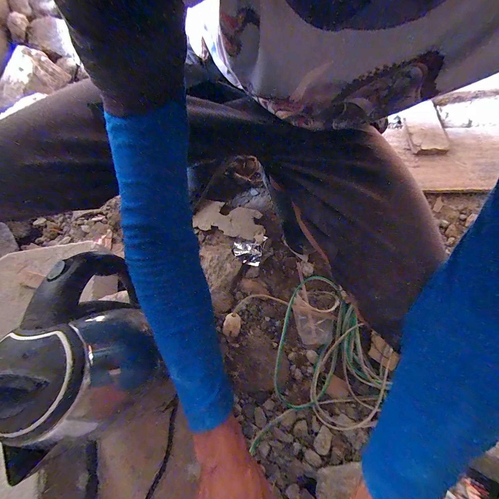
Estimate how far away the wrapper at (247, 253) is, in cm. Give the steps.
Opposite edges: (231, 251), (267, 251)
True size ≈ 8.6 cm
Size in the image = 267 − 231 = 36 px
Focal length ≈ 250 px
Depth = focal length × true size / size in the image = 250 × 8.6 / 36 = 59.7 cm
